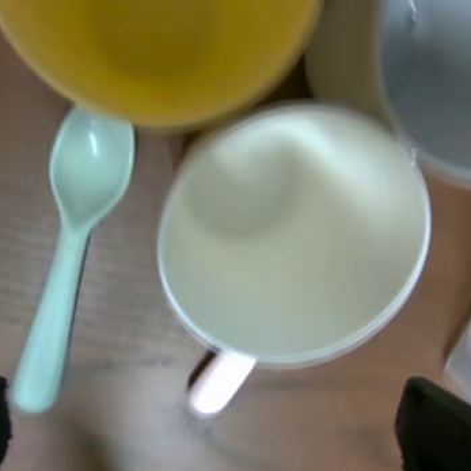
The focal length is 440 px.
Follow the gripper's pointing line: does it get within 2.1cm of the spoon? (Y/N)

N

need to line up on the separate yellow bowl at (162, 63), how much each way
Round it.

left by 1cm and up by 6cm

